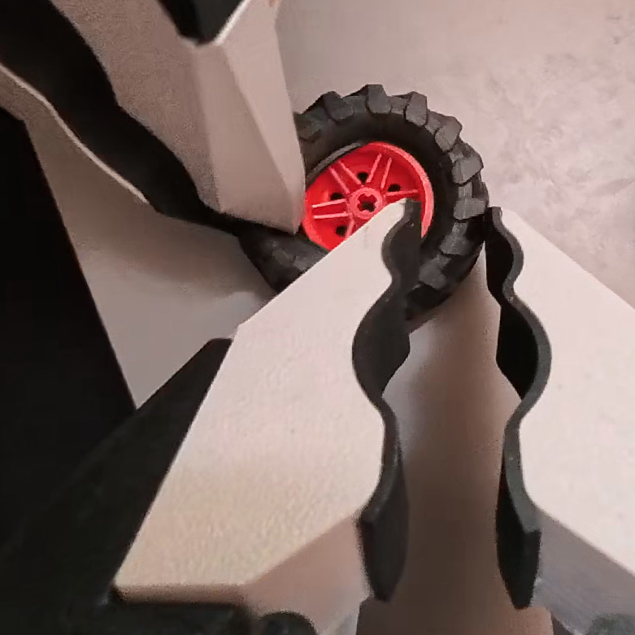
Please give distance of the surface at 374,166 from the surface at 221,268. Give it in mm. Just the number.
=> 48
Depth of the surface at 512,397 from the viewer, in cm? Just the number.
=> 16.1
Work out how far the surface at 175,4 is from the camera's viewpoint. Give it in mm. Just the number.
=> 82
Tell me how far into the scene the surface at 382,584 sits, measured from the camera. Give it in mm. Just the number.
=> 80
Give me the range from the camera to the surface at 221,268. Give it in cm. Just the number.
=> 17.3
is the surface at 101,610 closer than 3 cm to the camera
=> No
